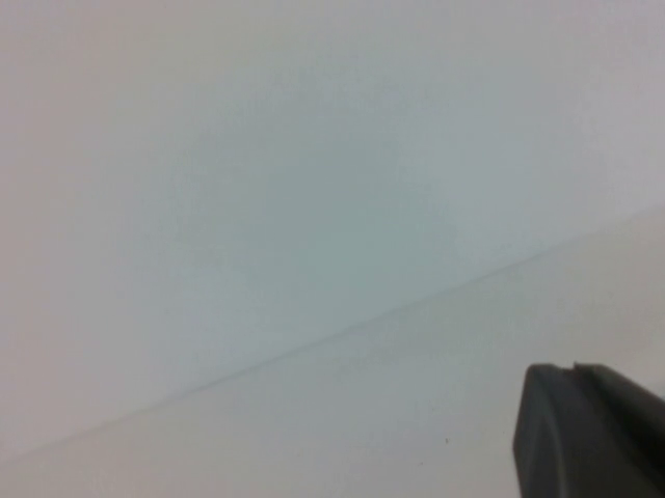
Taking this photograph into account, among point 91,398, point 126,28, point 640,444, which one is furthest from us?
point 91,398

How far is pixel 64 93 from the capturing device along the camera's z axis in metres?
0.511

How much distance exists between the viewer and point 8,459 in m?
0.638

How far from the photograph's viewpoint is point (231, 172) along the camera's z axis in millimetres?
573

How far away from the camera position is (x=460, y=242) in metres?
0.670

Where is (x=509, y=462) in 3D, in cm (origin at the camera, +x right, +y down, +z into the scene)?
(13.0, 15.5, 47.4)

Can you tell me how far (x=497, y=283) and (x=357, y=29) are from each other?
1.005ft

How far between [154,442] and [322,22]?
16.21 inches

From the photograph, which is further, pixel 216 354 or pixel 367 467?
pixel 216 354

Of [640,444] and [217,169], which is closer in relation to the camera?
[640,444]

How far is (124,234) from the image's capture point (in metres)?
0.576

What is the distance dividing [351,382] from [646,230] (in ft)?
1.218

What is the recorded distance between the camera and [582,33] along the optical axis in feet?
1.967

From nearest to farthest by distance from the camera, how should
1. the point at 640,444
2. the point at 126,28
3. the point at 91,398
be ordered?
the point at 640,444 → the point at 126,28 → the point at 91,398

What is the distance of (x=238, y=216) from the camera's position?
59.4cm

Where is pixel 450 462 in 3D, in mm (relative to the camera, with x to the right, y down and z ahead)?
(89, 159, 488)

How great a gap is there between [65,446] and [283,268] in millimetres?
280

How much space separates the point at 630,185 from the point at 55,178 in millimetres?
577

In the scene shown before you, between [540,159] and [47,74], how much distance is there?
463 mm

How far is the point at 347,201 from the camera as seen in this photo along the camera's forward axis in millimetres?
614

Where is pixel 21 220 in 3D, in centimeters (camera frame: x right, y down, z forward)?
(-26.8, -3.0, 54.5)

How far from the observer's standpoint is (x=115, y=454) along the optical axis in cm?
60.1

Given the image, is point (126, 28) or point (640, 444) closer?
point (640, 444)
